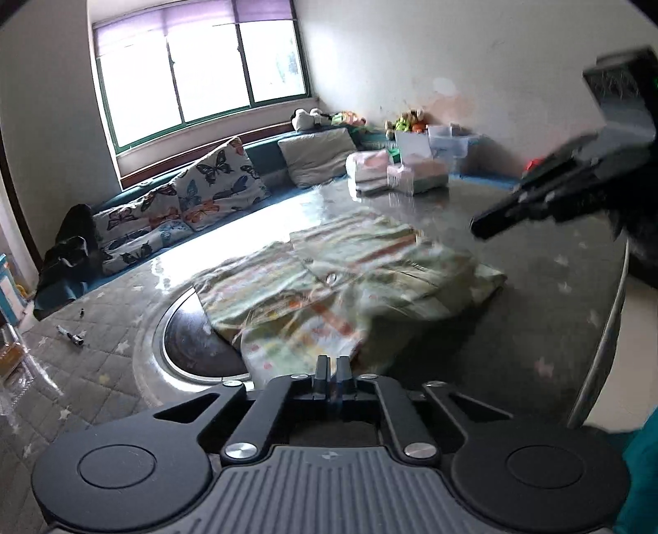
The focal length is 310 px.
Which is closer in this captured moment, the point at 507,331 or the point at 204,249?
the point at 507,331

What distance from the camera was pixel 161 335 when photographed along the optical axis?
1.162ft

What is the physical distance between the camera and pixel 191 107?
2.397 meters

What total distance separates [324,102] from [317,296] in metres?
3.101

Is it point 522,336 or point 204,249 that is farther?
point 204,249

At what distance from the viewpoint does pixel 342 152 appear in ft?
7.392

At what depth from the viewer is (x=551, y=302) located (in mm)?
280

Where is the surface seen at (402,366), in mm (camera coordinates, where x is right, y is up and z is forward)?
(64, -87, 253)

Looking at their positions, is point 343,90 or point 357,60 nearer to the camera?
point 357,60

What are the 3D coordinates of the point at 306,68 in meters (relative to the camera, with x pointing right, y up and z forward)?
(-0.248, 2.168, 2.825)

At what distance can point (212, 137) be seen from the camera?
246.6cm

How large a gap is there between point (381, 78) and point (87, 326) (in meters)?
2.591

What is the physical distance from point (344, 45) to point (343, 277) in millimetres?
2822

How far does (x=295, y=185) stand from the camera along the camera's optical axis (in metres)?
2.180

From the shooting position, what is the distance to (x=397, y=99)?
7.119ft

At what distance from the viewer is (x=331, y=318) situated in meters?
0.309

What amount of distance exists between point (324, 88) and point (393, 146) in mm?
1229

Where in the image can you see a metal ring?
[189,345]
